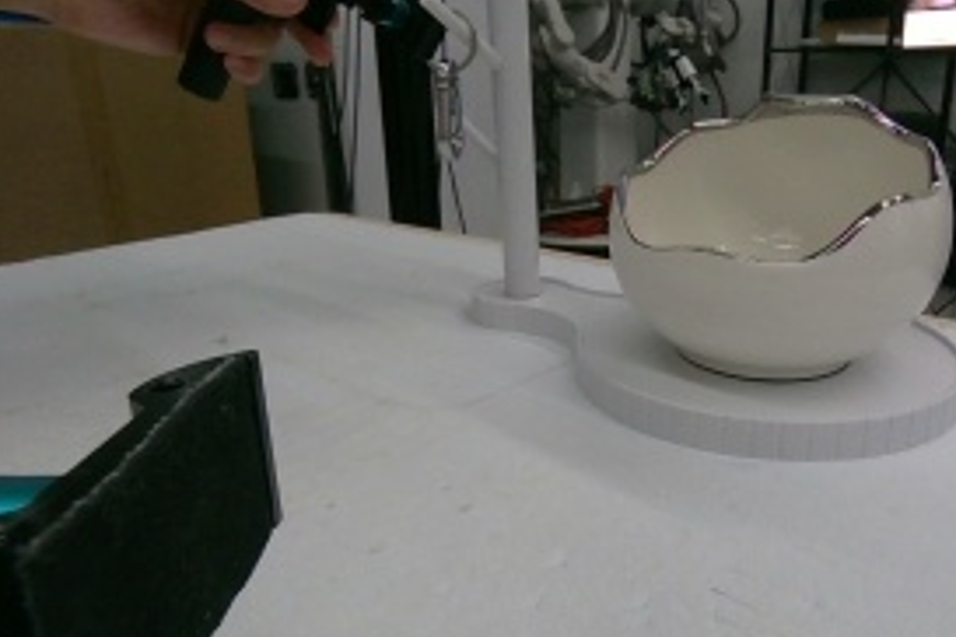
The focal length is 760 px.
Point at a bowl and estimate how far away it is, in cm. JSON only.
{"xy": [782, 215], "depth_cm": 34.5}
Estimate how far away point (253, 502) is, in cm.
8.5
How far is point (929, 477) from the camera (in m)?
0.251
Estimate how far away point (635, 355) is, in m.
0.328
